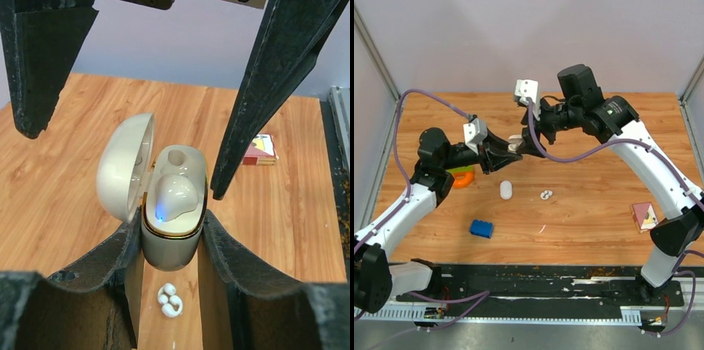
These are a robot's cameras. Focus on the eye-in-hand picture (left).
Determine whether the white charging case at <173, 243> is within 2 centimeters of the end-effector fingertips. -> No.
